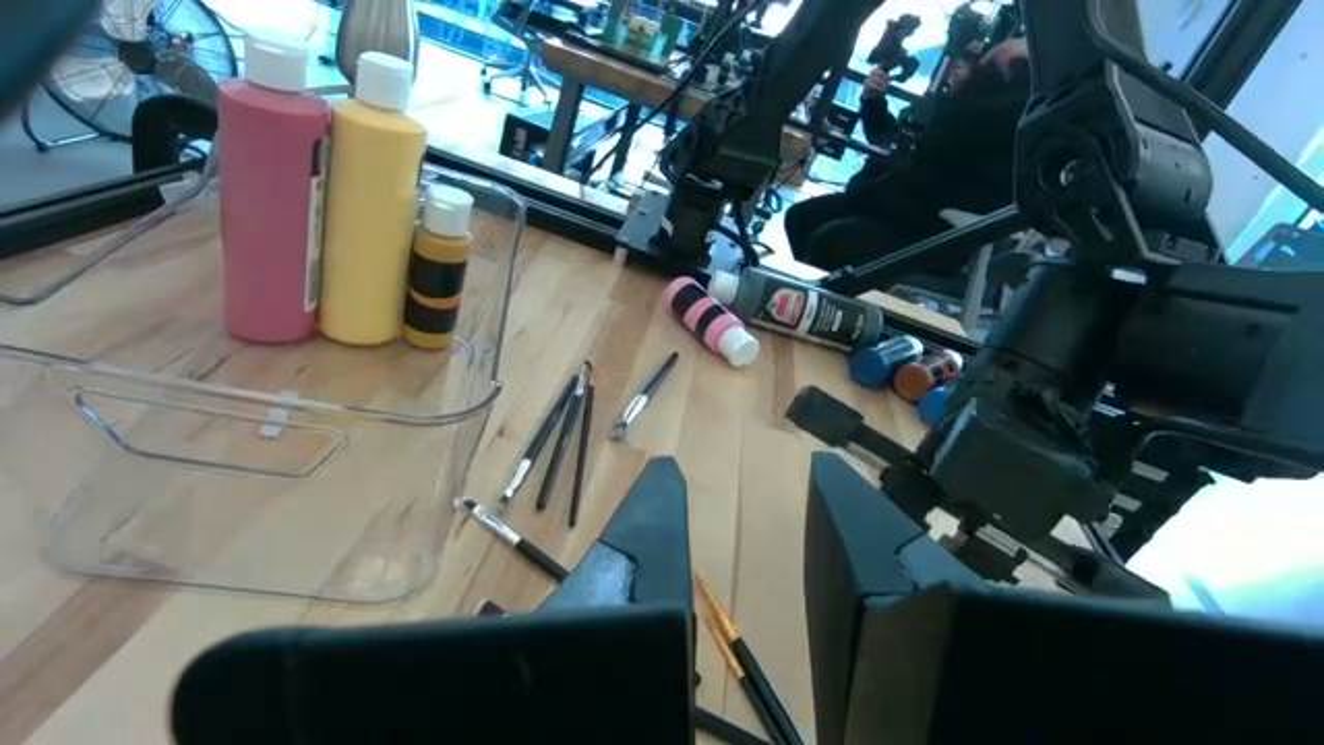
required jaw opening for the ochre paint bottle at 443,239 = 3.2cm
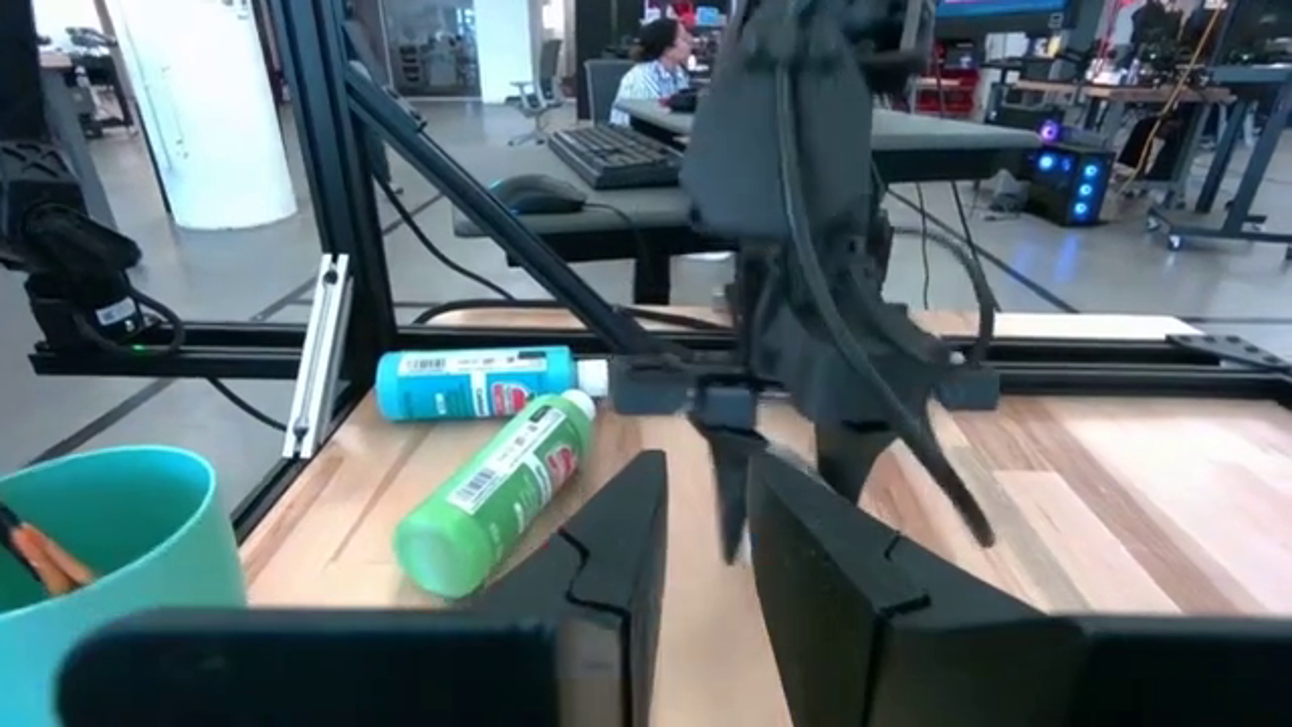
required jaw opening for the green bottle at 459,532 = 4.5cm
